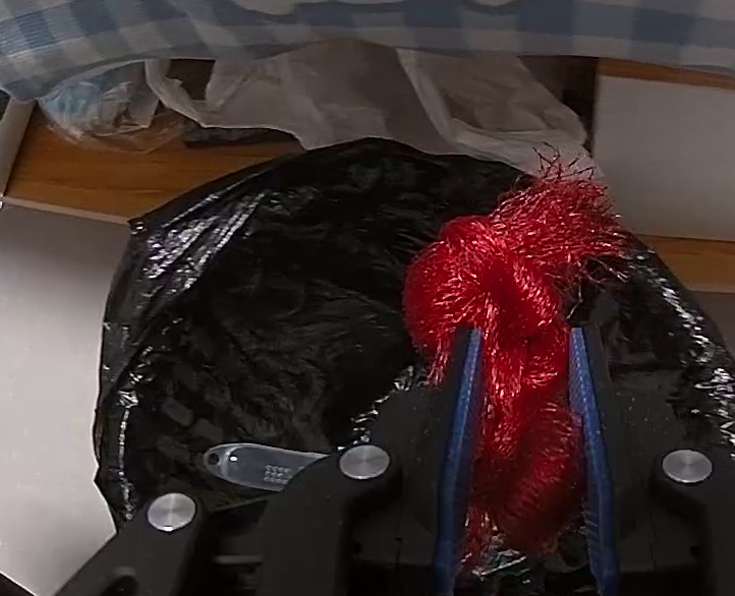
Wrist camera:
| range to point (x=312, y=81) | 31.4 centimetres |
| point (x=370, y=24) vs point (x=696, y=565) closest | Point (x=696, y=565) |
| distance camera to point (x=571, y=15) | 13.6 centimetres |
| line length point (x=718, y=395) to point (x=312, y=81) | 24.5 centimetres |
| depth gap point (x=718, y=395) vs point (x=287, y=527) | 14.4 centimetres |
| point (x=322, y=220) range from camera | 29.9 centimetres |
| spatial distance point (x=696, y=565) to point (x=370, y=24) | 14.9 centimetres |
